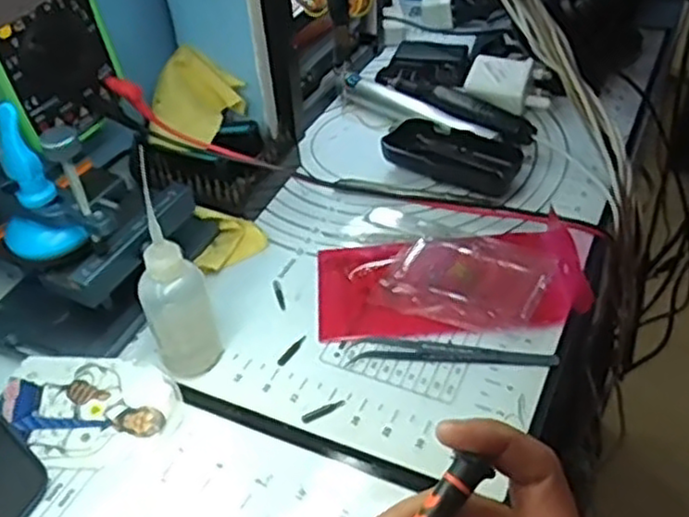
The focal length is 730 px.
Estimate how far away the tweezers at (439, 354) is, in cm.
45.2
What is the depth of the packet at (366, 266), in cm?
49.0
